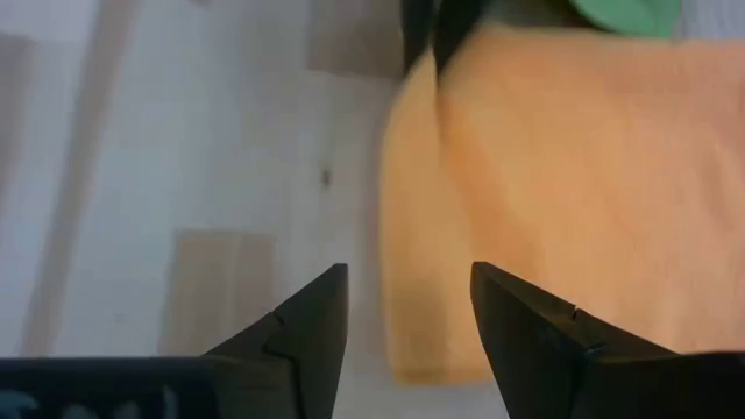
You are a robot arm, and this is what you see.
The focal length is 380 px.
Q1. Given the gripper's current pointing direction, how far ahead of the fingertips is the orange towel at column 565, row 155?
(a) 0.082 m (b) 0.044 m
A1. a

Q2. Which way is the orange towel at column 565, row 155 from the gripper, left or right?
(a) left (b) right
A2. b

